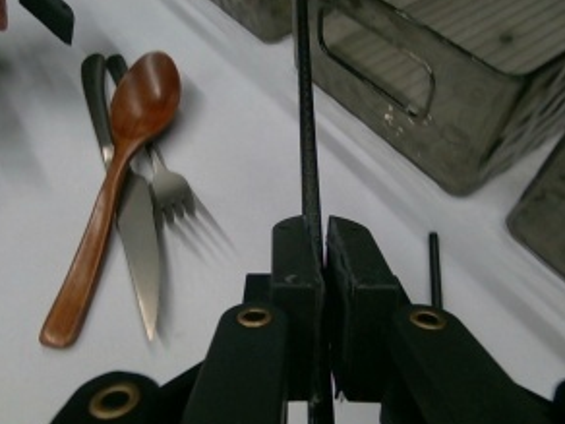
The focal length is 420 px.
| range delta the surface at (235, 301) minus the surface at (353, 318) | 5 inches |
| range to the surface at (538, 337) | 7 inches |
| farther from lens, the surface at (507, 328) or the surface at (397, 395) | the surface at (507, 328) |
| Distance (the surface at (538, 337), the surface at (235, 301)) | 5 inches |
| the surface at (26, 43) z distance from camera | 13 inches |
